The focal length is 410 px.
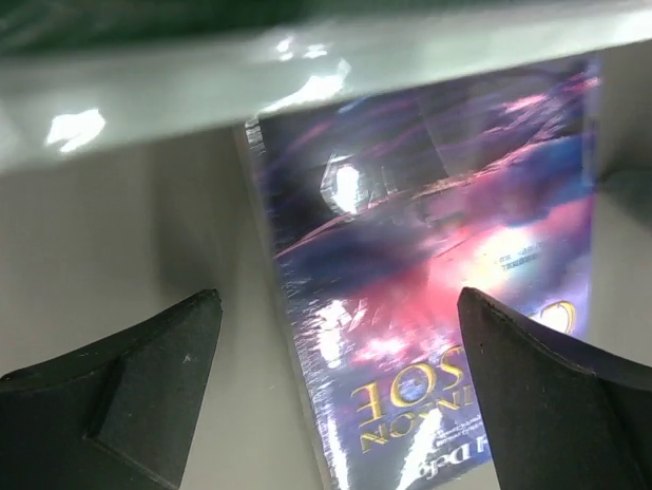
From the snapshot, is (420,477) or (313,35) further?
(420,477)

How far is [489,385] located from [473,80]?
102 mm

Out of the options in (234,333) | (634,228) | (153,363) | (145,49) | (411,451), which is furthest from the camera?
(634,228)

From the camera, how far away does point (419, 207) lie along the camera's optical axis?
150mm

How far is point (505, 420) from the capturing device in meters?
0.106

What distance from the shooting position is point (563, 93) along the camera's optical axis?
159 mm

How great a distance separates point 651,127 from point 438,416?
0.611ft

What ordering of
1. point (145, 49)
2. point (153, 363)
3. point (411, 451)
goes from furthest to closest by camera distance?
point (411, 451) > point (145, 49) > point (153, 363)

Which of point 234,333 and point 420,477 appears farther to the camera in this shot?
point 420,477

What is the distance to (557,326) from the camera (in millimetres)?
197

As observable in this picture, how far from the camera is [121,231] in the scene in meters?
0.137

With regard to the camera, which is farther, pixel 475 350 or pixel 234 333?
pixel 234 333

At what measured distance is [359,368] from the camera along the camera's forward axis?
0.532 ft

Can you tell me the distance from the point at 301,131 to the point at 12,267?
99 millimetres

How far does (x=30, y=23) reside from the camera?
0.363 feet

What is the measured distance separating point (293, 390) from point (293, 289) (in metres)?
0.057

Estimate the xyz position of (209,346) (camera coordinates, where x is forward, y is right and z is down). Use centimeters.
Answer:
(13.7, -3.9, 3.4)

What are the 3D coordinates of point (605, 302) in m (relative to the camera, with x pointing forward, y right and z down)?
(0.237, 0.165, 0.034)

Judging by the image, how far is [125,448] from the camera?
8.5cm

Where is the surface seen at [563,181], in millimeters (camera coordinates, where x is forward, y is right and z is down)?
(171, 101, -27)

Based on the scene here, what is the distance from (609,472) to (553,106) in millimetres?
138

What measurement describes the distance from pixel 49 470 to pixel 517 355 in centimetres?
9.7

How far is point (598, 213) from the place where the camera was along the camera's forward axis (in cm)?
21.4
